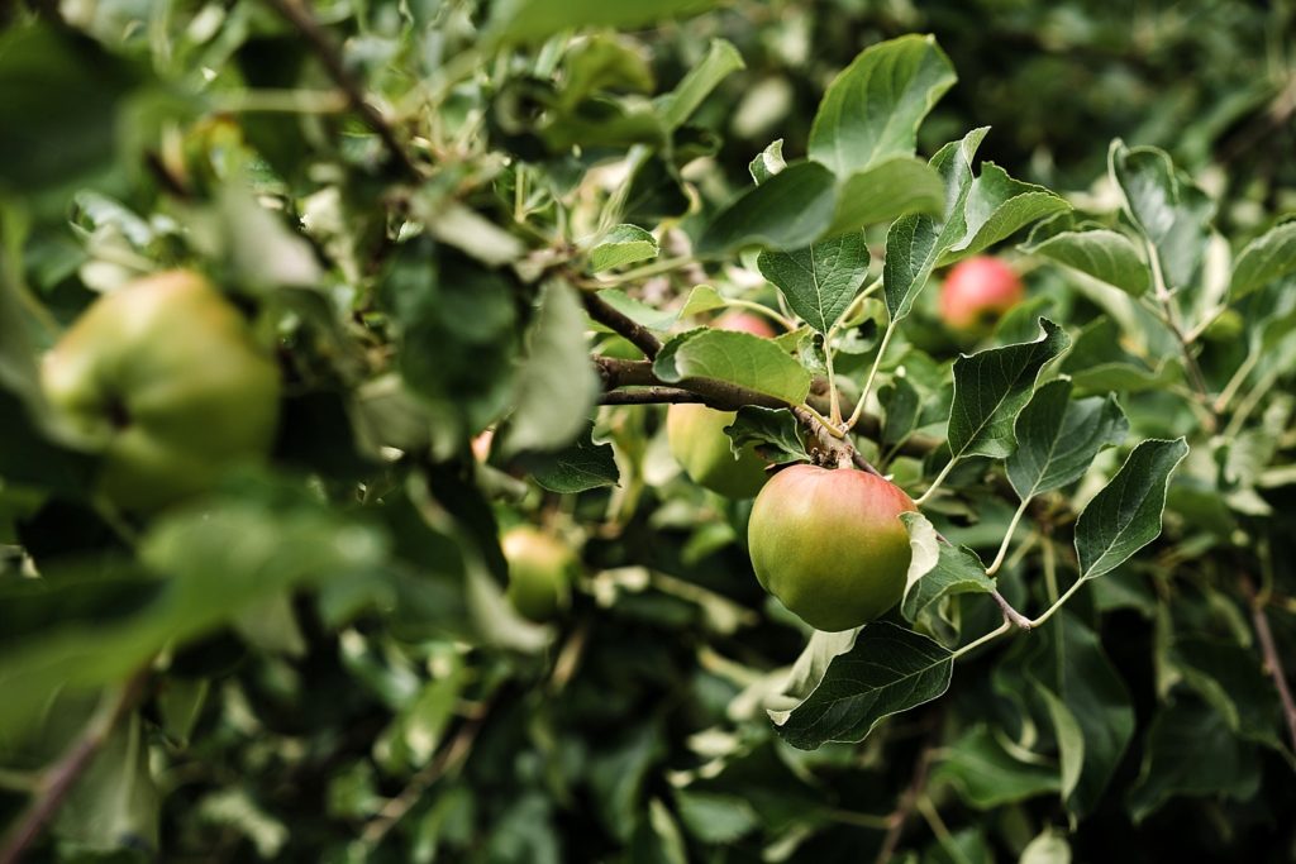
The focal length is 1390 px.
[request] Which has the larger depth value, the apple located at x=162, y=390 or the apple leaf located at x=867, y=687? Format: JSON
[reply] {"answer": "apple leaf"}
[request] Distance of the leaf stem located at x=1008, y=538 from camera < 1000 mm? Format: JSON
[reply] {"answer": true}
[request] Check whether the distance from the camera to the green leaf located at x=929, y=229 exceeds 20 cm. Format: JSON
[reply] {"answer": true}
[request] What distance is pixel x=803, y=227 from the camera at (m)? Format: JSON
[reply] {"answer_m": 0.458}
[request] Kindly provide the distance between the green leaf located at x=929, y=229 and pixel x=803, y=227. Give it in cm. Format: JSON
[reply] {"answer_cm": 12.6}
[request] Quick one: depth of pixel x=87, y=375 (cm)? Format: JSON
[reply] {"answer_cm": 39.6}
